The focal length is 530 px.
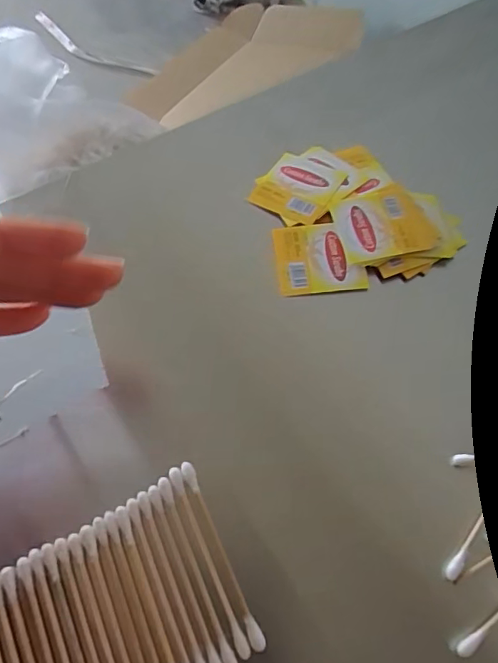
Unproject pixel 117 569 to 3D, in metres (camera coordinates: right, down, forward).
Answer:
(-0.049, 0.089, 0.196)

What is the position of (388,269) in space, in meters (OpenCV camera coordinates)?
(0.069, -0.031, 0.261)

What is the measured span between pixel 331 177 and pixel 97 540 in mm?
214

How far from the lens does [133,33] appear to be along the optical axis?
3.532 feet

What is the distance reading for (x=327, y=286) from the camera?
25.7 cm

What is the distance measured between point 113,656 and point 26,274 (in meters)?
0.137

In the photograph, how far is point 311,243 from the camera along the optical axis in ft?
0.876

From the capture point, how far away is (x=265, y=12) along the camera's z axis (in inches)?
41.12

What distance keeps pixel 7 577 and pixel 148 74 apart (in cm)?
98.6

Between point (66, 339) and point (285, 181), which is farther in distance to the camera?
point (285, 181)

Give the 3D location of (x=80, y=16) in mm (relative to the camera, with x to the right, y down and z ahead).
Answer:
(-330, -617, 1028)

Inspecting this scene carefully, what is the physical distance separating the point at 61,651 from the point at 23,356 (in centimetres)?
11.9

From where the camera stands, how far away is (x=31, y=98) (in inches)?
25.54

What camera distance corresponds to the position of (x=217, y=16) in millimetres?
1072

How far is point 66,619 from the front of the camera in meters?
0.189

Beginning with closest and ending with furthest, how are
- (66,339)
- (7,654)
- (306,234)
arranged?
1. (7,654)
2. (66,339)
3. (306,234)

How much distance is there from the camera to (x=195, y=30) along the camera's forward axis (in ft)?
3.535

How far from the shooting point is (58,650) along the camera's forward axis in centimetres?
18.5

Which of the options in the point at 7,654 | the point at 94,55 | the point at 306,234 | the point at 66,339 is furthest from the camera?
the point at 94,55

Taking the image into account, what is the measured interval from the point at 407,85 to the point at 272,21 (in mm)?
852

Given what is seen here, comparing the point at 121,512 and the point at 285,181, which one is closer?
the point at 121,512

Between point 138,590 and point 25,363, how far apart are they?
109mm
